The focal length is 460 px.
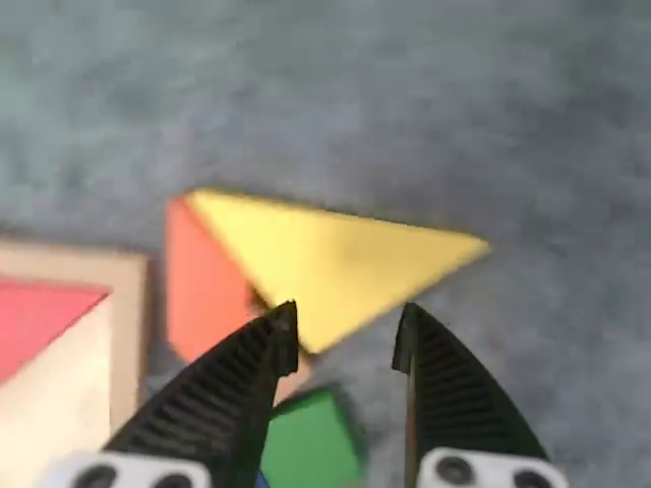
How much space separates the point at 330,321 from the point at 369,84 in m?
0.082

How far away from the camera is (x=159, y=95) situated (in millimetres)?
146

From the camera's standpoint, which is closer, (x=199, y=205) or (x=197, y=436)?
(x=197, y=436)

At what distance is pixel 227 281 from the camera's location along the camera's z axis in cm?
16.0

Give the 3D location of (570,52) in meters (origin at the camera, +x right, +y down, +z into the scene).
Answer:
(0.081, -0.060, 0.150)

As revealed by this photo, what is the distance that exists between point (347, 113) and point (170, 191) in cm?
6.4

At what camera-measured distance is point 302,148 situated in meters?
0.152

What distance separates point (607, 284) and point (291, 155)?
123mm

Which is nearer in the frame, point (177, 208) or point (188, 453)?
point (188, 453)

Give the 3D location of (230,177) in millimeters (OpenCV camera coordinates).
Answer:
(-30, -20, 153)

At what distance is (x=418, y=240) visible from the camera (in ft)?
0.523

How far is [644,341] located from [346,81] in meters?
0.147

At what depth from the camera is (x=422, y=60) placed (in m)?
0.148

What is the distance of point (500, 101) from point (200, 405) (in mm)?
129

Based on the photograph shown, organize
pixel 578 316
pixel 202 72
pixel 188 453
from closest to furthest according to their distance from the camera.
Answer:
pixel 188 453, pixel 202 72, pixel 578 316

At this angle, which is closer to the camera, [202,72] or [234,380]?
[234,380]

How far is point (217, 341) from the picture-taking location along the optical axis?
165 millimetres

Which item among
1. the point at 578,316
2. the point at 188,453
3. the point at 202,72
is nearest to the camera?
the point at 188,453

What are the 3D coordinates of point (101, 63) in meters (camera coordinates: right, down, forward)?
(-0.068, -0.054, 0.144)

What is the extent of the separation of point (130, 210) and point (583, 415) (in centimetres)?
18.6

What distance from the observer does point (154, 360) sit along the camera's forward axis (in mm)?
168

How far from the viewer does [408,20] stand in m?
0.145

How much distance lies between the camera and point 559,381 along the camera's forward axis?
177mm
